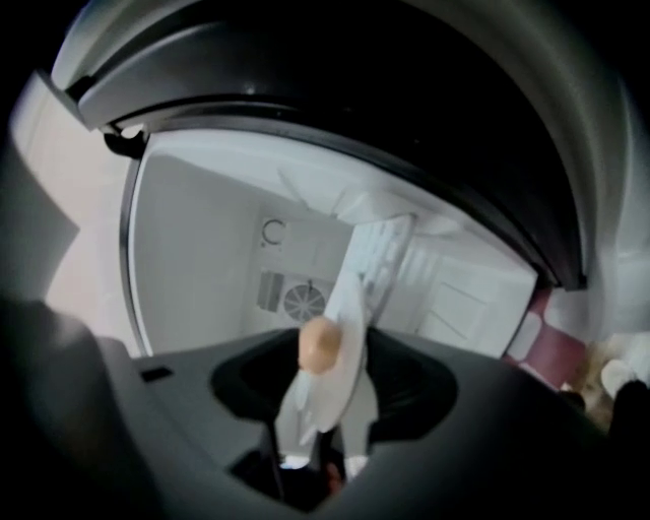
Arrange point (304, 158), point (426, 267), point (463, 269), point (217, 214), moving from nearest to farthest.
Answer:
point (304, 158) < point (217, 214) < point (463, 269) < point (426, 267)

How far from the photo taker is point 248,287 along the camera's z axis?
0.946 ft

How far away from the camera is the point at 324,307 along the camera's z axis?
0.956ft

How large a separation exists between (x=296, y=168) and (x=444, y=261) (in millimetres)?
324

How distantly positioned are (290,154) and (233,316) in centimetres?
30.8

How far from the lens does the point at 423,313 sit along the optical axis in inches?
11.32

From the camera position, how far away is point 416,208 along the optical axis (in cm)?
8.6

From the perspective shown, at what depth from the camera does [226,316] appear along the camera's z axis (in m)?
0.237

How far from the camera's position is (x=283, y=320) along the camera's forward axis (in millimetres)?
303

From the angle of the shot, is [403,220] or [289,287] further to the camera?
[289,287]

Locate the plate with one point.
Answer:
(344,350)

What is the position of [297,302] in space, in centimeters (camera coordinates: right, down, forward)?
(-6.1, 9.0, 28.9)

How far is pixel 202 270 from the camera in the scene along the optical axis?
0.158 m

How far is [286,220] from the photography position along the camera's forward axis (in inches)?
10.49

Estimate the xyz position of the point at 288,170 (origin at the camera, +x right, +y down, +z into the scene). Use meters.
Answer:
(-0.024, -0.052, 0.083)

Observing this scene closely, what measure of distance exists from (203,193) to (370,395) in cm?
46.1

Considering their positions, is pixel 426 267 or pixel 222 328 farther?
pixel 426 267

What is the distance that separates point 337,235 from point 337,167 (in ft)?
0.675
